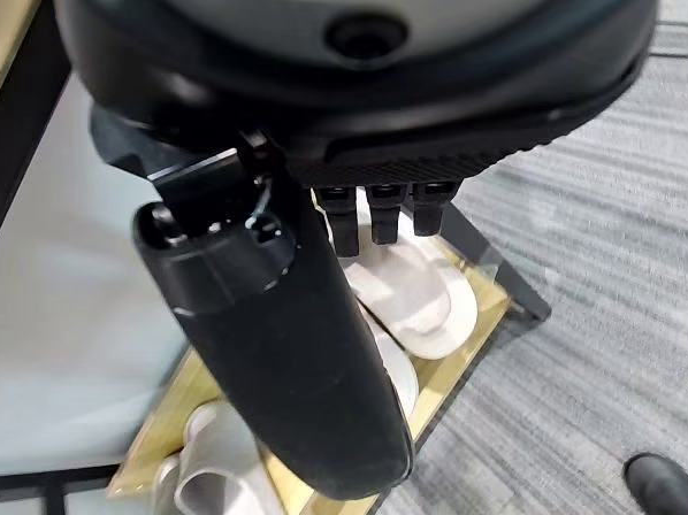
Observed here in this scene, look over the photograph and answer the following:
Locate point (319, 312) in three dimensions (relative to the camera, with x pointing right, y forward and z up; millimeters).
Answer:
(-5, 64, -10)

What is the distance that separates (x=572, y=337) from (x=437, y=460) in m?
0.30

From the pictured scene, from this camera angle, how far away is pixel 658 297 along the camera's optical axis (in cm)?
50.1

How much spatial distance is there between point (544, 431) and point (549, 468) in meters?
0.05

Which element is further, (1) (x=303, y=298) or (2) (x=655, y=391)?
(2) (x=655, y=391)

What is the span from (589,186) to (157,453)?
79.3 cm

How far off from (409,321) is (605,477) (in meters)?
0.42

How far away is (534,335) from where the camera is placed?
1.865 feet

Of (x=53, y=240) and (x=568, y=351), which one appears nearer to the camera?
(x=53, y=240)

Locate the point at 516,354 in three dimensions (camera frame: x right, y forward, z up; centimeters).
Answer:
(28.7, 57.3, -16.3)

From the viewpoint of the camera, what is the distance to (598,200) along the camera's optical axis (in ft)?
1.90

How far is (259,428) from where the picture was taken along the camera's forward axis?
0.07 metres

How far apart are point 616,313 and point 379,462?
1.962 ft

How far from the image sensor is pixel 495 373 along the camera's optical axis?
57.9cm

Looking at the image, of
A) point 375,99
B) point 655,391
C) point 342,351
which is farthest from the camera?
point 655,391

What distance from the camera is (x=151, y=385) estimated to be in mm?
460

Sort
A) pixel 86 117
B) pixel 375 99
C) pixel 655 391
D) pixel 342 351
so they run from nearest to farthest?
pixel 375 99, pixel 342 351, pixel 86 117, pixel 655 391

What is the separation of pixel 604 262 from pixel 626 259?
2.8 centimetres

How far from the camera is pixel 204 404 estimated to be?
0.47 meters

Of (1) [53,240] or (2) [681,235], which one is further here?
(2) [681,235]

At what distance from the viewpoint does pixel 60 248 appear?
346 mm

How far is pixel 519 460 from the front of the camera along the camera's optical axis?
20.66 inches

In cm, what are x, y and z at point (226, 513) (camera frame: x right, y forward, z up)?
(-13.7, 39.1, -29.7)
